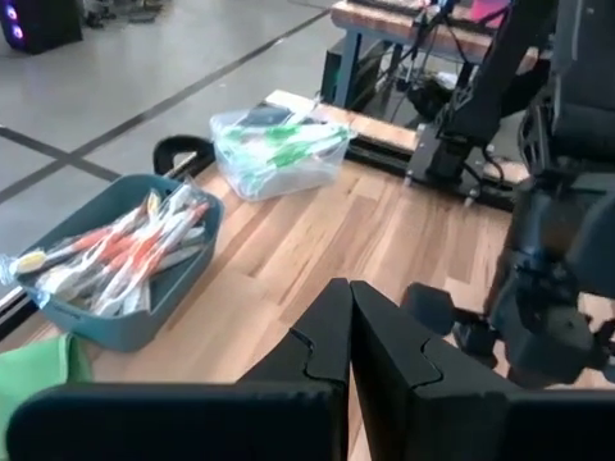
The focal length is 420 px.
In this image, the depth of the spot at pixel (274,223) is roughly 62.7 centimeters.
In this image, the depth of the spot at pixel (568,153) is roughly 31.1 centimeters.
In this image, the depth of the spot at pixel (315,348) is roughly 6.8 centimeters.
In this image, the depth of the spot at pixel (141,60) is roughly 332.9 centimeters.
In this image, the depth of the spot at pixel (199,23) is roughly 418.9 centimeters.
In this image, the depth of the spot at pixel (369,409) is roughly 8.0 centimeters.
